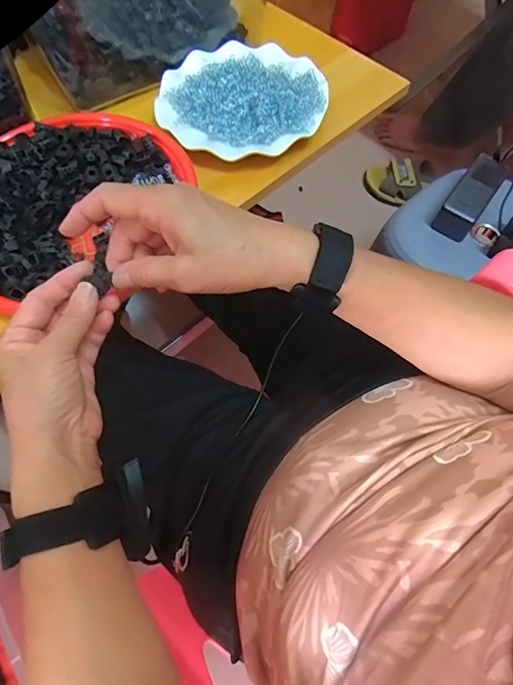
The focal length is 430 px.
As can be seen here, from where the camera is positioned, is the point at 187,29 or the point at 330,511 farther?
the point at 187,29

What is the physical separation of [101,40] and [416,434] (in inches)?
21.38

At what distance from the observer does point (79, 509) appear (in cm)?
27.3

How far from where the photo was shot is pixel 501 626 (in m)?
0.177

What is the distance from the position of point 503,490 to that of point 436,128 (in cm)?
113.8

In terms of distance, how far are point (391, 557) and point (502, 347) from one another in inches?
6.10

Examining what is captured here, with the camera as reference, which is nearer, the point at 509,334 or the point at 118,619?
the point at 118,619

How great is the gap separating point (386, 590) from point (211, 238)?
220 mm

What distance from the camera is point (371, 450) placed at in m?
0.298

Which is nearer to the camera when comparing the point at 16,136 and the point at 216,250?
the point at 216,250

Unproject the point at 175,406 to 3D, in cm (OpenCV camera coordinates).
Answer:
(-8.4, 6.6, 44.5)

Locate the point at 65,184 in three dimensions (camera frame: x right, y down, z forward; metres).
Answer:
(-0.187, -0.155, 0.423)

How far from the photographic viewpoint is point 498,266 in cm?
42.3

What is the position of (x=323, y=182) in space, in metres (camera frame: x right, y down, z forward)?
(0.172, -0.409, 1.102)

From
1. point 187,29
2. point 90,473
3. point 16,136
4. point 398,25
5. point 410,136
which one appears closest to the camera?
point 90,473

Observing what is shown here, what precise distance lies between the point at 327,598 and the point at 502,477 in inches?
4.69

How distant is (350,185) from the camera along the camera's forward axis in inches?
43.66

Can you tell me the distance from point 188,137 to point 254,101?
0.264 feet

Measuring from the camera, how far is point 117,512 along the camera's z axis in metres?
0.297

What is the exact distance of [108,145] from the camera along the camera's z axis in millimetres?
445

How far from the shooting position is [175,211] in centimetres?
26.2

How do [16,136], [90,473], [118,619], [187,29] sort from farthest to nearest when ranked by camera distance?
[187,29] → [16,136] → [90,473] → [118,619]

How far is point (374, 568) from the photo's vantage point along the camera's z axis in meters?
0.238
